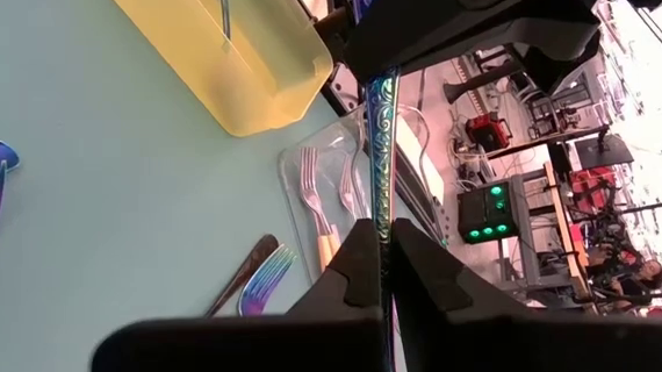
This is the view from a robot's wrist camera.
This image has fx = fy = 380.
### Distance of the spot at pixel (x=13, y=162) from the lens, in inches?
7.8 in or so.

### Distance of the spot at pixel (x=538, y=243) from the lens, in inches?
122.5 in or so.

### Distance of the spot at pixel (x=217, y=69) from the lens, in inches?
11.0 in or so.

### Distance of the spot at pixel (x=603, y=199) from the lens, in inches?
125.2 in or so.

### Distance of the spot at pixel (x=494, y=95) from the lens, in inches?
179.4 in or so.

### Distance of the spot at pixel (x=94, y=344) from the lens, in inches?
8.2 in or so.

